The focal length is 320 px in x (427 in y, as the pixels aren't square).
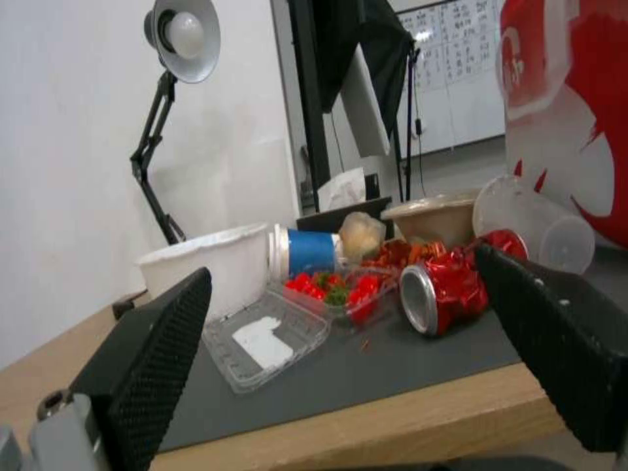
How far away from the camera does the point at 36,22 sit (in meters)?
0.774

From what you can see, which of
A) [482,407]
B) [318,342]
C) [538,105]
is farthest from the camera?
[538,105]

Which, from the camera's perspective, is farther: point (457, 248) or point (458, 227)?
point (458, 227)

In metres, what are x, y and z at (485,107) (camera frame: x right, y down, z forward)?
(1.371, -0.821, 2.579)

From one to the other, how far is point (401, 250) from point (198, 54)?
1.401 ft

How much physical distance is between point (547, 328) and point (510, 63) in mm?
526

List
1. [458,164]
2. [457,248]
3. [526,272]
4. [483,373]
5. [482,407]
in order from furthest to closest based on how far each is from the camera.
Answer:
[458,164] → [457,248] → [483,373] → [482,407] → [526,272]

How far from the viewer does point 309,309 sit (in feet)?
1.189

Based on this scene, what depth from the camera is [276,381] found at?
0.282 m

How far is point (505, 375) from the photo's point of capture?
22.0 centimetres

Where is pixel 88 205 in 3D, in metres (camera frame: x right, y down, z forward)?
(-0.590, -0.073, 0.816)

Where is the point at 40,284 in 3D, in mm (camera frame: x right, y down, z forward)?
(-729, 82, 829)

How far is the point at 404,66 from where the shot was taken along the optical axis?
1434 mm

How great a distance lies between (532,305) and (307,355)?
0.244 meters

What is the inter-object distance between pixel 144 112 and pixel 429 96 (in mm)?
2297

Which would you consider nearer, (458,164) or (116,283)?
(116,283)

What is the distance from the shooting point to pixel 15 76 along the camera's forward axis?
0.781m

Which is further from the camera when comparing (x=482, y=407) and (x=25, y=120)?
(x=25, y=120)

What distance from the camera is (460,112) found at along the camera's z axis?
2576mm

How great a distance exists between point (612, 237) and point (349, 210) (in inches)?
17.75

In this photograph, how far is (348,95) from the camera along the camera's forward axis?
4.856 ft

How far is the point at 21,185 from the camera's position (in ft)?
2.635

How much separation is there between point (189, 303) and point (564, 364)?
0.104m
